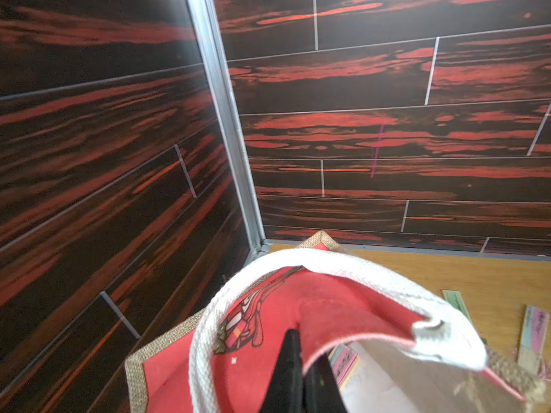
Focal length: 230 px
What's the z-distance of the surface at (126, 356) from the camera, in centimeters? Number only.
37.9
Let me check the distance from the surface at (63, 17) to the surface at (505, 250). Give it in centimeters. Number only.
95.2
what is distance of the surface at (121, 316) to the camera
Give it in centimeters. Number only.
37.0
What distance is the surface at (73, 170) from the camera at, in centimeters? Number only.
30.1
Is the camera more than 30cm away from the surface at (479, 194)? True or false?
True
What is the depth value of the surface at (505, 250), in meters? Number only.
0.565
